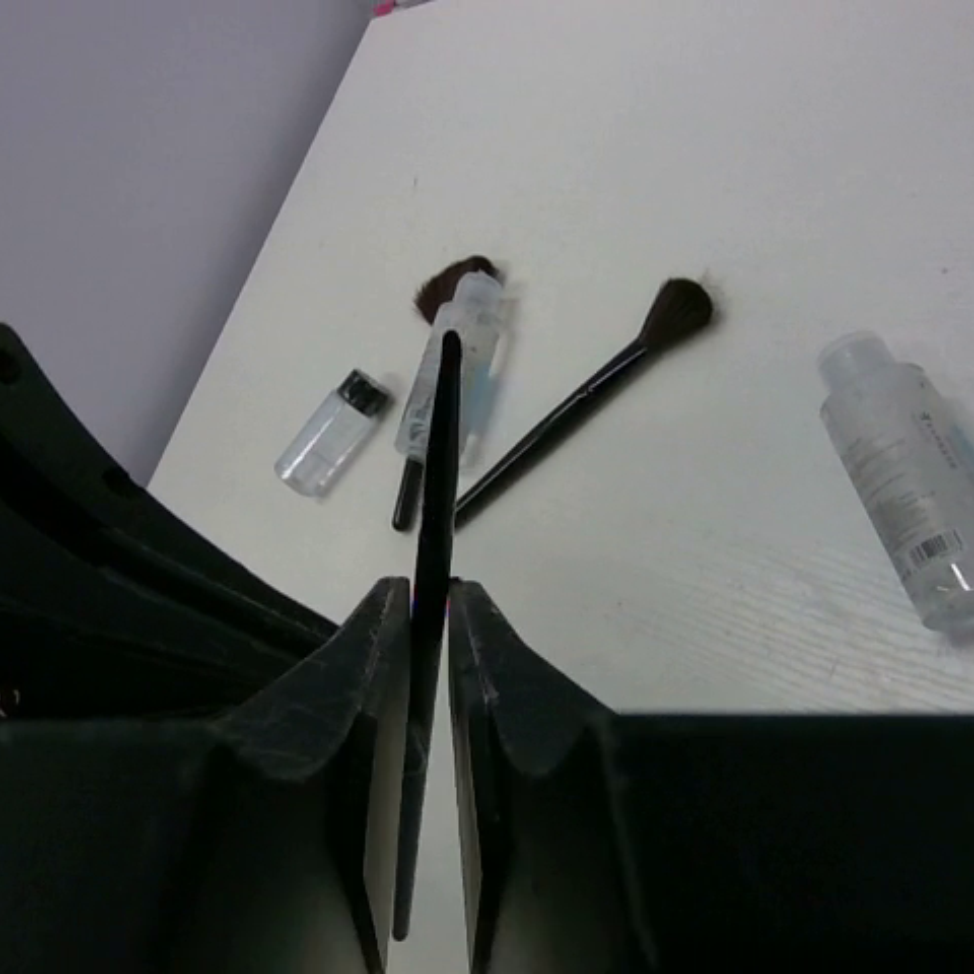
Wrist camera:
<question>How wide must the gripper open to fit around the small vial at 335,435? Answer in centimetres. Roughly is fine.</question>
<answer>4</answer>
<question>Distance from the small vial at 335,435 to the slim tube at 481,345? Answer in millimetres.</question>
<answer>121</answer>
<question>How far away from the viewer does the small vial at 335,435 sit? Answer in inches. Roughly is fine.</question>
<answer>21</answer>
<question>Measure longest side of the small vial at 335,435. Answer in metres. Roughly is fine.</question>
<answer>0.09</answer>
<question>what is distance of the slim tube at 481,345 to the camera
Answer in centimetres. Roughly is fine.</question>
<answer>48</answer>
